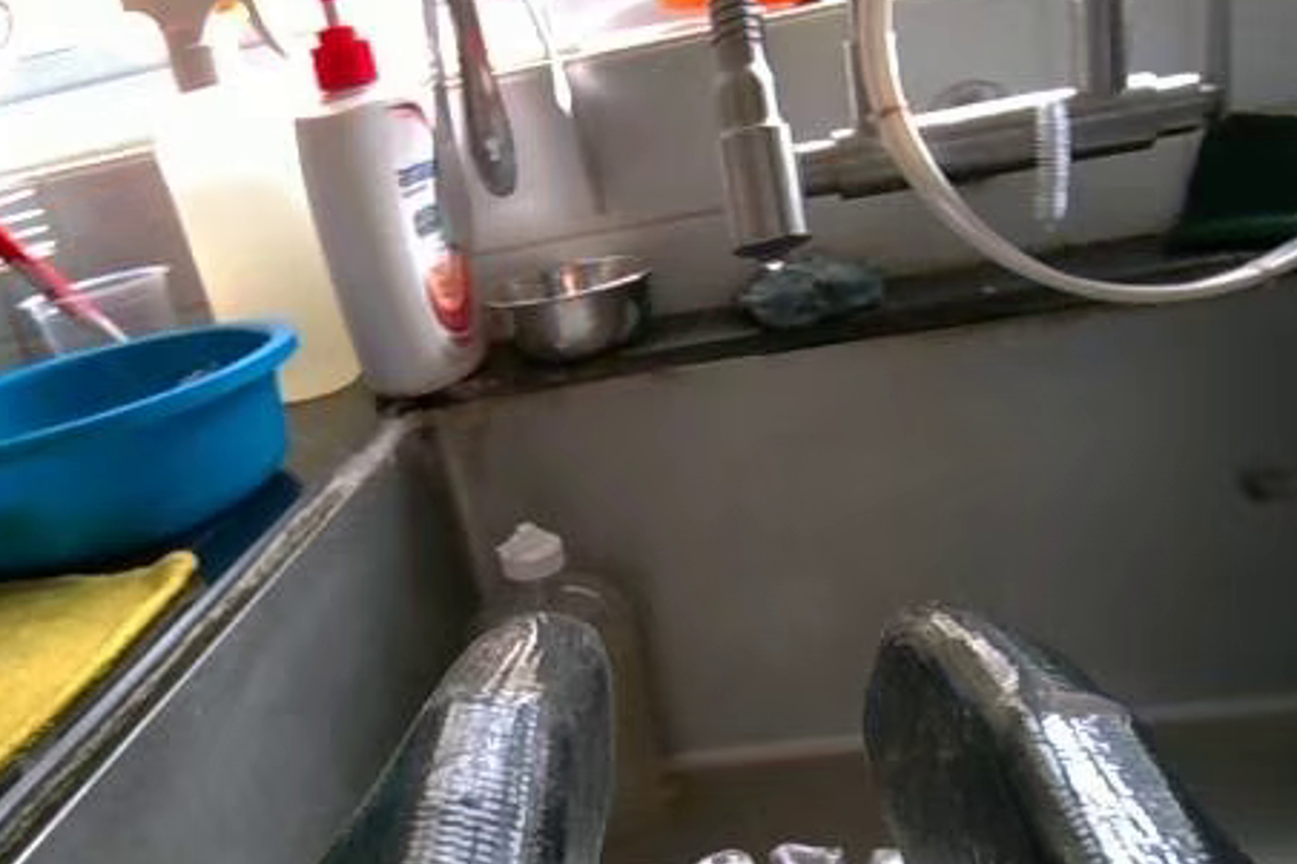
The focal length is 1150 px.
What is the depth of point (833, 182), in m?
0.504
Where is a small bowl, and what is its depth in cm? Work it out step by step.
Location: (572, 311)
Opposite edges: (510, 329), (646, 290)
Apparent size = √((646 − 510)² + (329 − 290)²) = 141 px
Physical size ≈ 6.7 cm
Distance = focal length × physical size / apparent size = 1150 × 6.7 / 141 = 54.6 cm
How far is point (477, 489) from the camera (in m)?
0.567
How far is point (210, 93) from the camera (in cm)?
53.3
